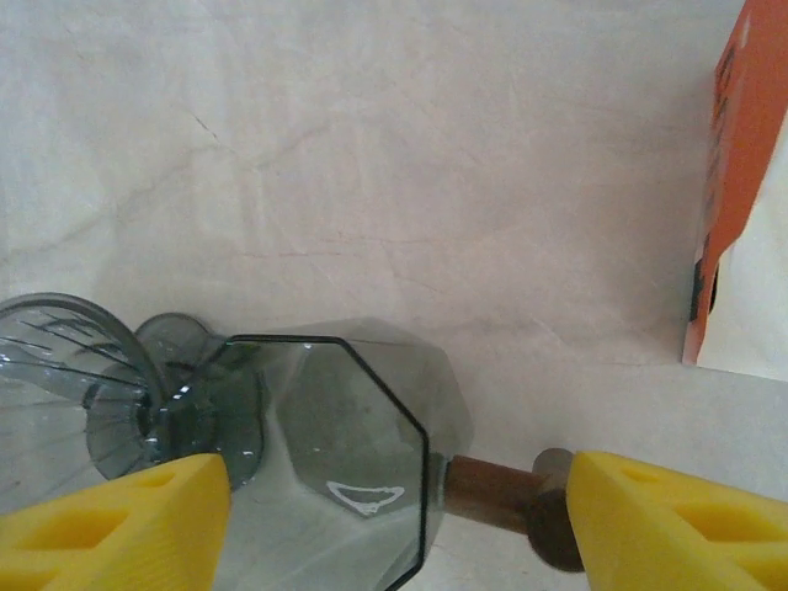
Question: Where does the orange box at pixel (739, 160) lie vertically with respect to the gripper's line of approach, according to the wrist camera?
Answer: Up 48 mm.

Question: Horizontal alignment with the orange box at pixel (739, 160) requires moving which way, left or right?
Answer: Right.

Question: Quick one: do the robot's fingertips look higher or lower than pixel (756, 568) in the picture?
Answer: Higher.

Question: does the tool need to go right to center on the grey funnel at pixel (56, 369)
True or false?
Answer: False.

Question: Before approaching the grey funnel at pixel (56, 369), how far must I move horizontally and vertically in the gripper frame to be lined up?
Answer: Left 135 mm / down 39 mm.

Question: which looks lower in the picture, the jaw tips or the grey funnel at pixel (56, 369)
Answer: The jaw tips.

